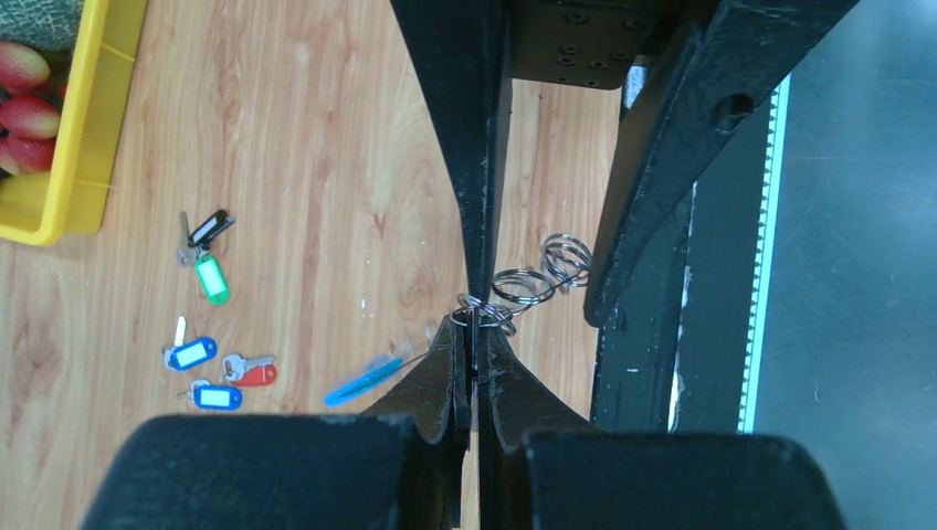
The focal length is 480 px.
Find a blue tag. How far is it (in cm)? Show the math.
Position in the image: (187, 356)
Endpoints: (168, 364), (216, 344)
Span in pixels = √((216 - 168)² + (364 - 344)²) = 52 px
Real span ≈ 5.2 cm
Distance from the camera = focal length × real span / span in pixels = 480 × 5.2 / 52 = 48.0 cm
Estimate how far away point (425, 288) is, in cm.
42.9
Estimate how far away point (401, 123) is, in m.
0.432
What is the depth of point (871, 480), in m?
0.381
